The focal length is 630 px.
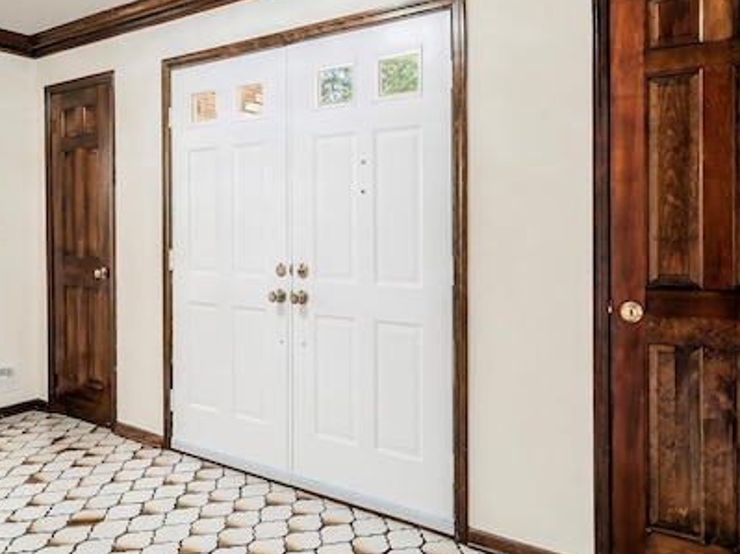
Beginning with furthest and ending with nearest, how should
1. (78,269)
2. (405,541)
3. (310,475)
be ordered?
(78,269) → (310,475) → (405,541)

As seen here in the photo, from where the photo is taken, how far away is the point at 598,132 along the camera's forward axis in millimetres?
2175

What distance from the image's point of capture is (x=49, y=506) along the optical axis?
2.92 m

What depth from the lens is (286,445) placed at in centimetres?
318

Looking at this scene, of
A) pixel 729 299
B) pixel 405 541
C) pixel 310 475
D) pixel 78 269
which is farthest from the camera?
pixel 78 269

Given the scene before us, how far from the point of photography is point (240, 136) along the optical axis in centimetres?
323

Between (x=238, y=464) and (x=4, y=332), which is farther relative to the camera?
(x=4, y=332)

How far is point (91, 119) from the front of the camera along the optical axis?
3.94m

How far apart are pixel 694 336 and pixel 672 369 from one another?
13 centimetres

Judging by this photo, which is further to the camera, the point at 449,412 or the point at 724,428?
the point at 449,412

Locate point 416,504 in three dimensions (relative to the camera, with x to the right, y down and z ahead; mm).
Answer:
(194, 953, 2739)

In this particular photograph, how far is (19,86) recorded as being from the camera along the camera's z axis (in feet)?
13.8

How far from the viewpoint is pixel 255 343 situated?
3.27 m

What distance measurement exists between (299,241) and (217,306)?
0.68m

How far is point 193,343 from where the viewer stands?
3.53 meters

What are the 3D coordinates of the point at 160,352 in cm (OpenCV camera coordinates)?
(-121, 43, 368)

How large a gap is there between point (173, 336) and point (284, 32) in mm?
1777

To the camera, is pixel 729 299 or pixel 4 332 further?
pixel 4 332

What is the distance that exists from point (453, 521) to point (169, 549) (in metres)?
1.12

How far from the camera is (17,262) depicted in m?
4.30

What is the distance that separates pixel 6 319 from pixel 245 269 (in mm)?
2084

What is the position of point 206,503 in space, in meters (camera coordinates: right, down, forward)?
(-0.75, 1.03, 2.97)

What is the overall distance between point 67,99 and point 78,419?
6.90ft
